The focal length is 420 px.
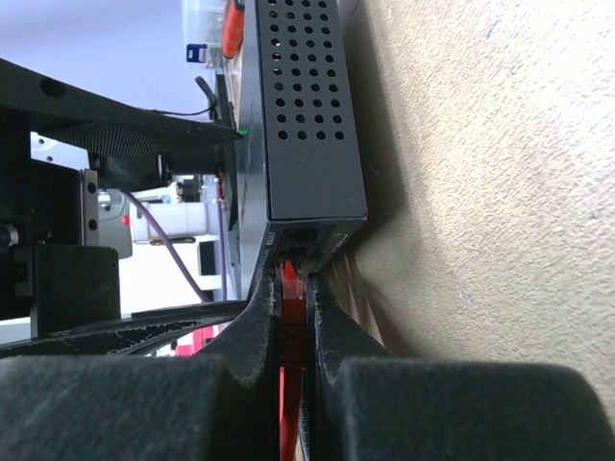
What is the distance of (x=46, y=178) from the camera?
19.2cm

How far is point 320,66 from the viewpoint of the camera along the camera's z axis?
0.393 feet

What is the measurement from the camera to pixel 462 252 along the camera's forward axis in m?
0.095

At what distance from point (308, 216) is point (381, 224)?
0.037m

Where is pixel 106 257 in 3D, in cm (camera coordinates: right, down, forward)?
(-10.4, 1.4, 21.3)

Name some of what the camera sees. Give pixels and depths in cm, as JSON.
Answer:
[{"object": "plug", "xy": [290, 279], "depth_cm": 13.0}]

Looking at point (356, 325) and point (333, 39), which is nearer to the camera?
point (356, 325)

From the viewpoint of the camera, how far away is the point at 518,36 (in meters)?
0.076

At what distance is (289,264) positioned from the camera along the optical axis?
137 mm

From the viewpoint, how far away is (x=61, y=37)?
0.635 m

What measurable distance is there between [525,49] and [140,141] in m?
0.168

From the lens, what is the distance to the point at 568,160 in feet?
0.222

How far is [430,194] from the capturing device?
10.6cm

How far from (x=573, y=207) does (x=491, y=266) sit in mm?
22

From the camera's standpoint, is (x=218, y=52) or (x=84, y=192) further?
(x=218, y=52)

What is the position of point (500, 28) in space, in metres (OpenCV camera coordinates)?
(0.037, -0.039, 0.080)

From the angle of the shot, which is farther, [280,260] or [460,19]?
[280,260]

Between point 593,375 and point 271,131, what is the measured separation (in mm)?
86
